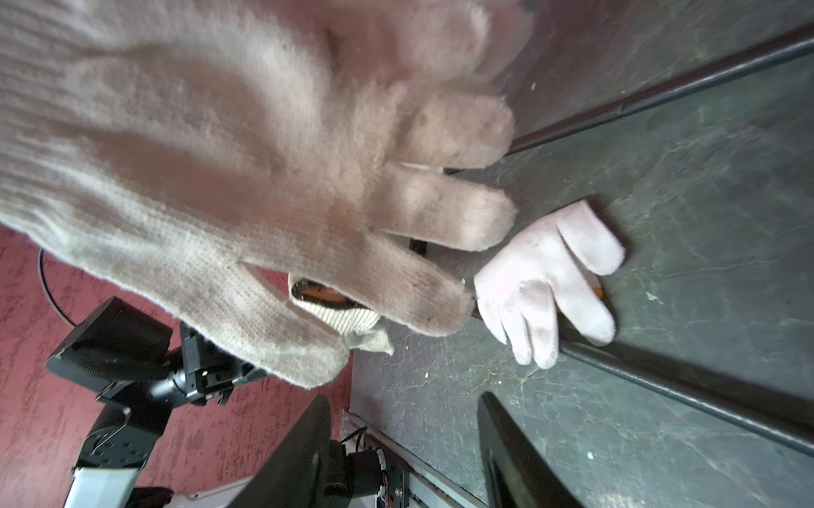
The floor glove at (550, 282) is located 20.9 cm from the end effector's fingertips.
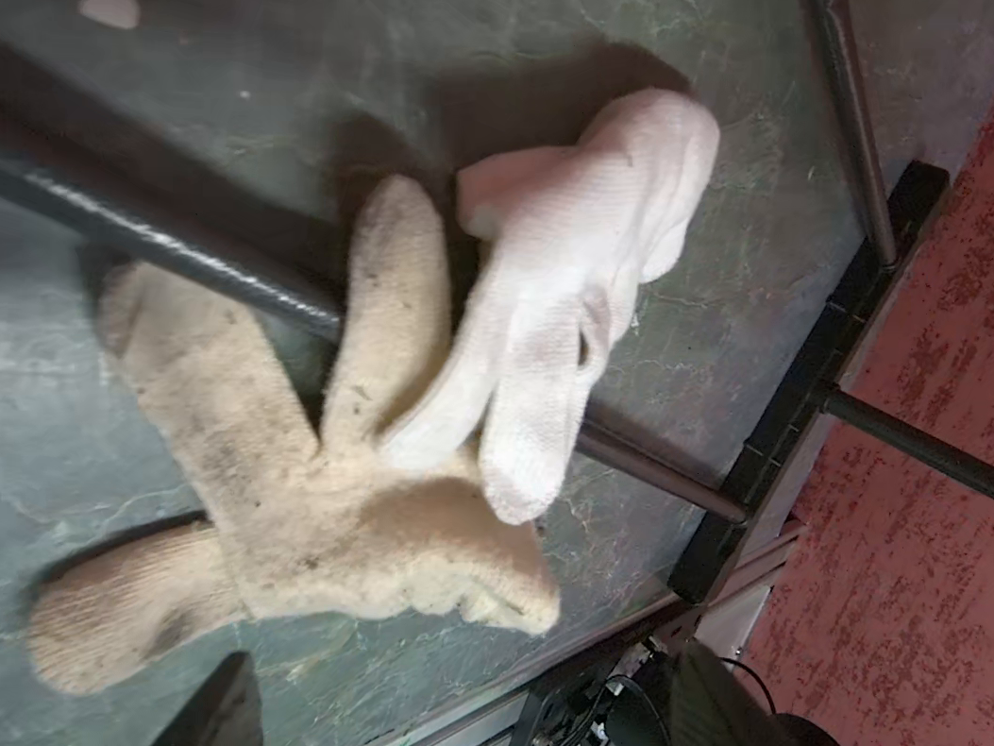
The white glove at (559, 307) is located 10.6 cm from the end effector's fingertips.
